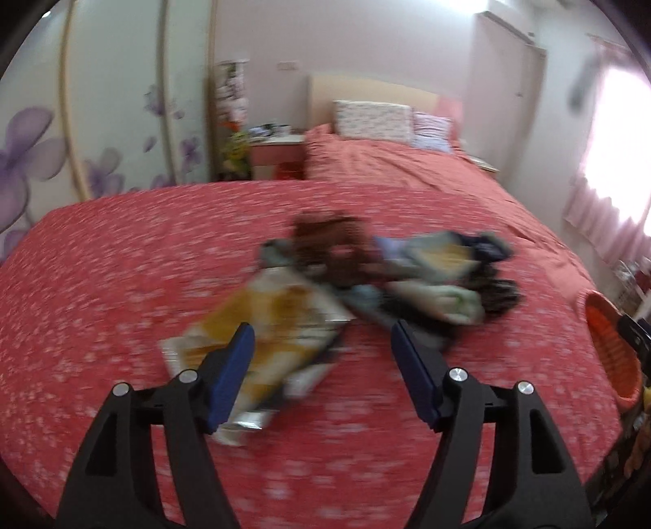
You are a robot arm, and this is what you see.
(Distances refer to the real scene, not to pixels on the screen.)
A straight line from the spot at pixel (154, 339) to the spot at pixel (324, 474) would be 18 cm long.
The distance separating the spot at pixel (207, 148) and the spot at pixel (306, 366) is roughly 221 cm.
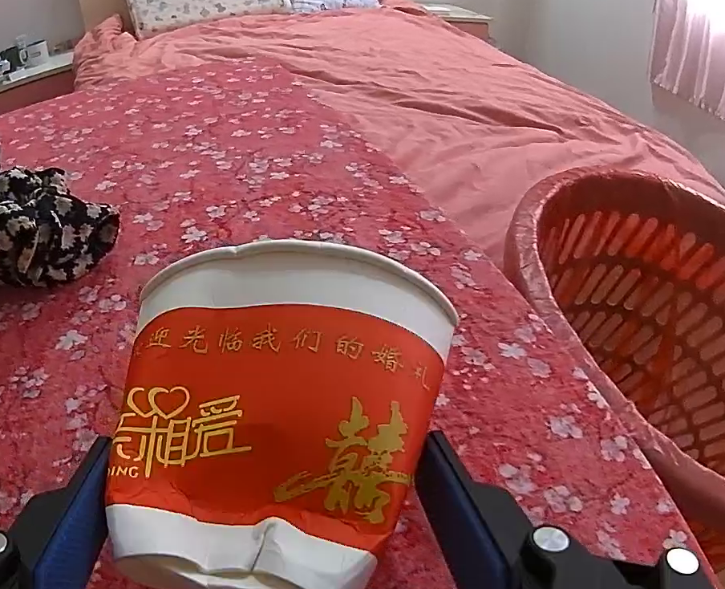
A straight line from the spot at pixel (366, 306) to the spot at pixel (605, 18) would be 294 cm long.
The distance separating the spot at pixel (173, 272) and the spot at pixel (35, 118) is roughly 38 cm.
